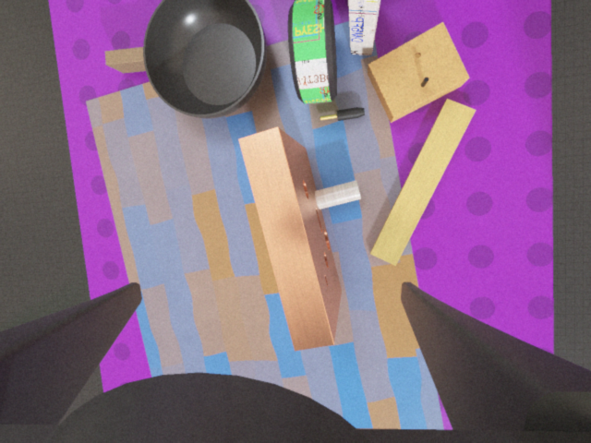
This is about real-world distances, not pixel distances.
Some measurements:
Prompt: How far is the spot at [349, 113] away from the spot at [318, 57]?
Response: About 8.0 cm.

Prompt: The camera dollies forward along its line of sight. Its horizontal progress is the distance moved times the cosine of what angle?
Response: About 78 deg.

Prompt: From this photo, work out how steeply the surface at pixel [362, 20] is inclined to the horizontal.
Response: About 90 deg.

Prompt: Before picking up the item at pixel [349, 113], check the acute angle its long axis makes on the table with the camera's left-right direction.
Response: About 6 deg.

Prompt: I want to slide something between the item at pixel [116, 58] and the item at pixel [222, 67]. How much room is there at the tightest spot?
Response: About 1.0 cm.

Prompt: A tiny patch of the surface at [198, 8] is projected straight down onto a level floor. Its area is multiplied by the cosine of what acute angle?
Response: About 57 deg.

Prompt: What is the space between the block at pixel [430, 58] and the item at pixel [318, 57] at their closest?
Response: About 3.0 cm.

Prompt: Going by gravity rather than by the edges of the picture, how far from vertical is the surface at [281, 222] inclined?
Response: About 90 deg.

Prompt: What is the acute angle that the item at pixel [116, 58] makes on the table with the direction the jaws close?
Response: About 0 deg.

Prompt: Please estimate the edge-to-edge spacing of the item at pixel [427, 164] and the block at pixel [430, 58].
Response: About 0.5 cm.

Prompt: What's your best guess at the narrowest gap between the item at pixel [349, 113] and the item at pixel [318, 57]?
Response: About 1.4 cm.

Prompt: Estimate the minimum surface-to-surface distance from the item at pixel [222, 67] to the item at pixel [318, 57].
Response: About 3.0 cm.

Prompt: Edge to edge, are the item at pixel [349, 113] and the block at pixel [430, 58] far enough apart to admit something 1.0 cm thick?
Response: Yep.

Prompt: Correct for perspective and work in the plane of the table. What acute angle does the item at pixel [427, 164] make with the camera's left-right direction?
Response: About 66 deg.

